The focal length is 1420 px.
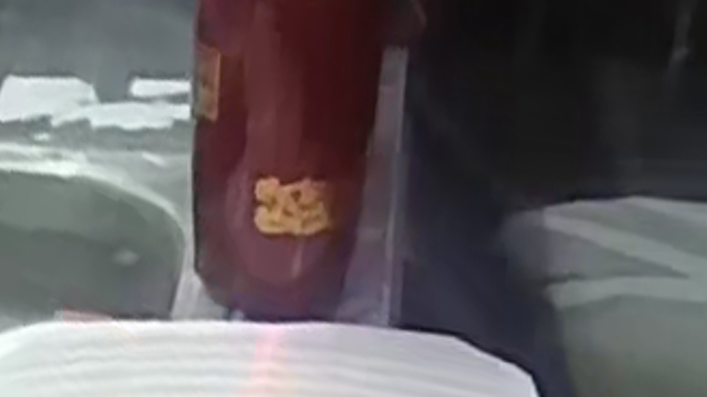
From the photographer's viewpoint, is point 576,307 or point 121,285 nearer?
point 121,285

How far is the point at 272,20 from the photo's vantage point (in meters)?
0.610

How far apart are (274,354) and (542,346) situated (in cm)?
68.8

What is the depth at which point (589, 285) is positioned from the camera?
1.265 m

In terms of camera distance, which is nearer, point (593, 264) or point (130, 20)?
point (130, 20)

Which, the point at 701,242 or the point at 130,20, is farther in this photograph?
the point at 701,242

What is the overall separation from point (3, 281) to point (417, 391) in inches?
12.45

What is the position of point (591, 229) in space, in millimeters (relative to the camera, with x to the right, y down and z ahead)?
(214, 28, 1308)

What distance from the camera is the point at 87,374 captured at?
582mm

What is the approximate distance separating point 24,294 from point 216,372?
0.257 meters

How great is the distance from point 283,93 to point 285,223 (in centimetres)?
6.5

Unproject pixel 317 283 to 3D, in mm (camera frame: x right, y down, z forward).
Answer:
(-16, 39, 653)

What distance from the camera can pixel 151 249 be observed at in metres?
0.786

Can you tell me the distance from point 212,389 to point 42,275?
261mm

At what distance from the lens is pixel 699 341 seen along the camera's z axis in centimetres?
129.3

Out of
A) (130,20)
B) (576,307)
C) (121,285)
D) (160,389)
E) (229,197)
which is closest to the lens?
(160,389)

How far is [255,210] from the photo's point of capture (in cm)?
62.7

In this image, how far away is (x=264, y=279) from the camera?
2.143 ft

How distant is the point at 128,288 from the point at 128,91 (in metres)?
0.173

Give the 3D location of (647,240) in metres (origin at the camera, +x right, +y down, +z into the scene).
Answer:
(0.261, 0.037, 1.300)

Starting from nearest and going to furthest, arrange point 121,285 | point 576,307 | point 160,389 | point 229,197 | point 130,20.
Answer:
point 160,389 → point 229,197 → point 121,285 → point 130,20 → point 576,307

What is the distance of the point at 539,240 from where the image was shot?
133.7cm

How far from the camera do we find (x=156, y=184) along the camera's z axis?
0.784m
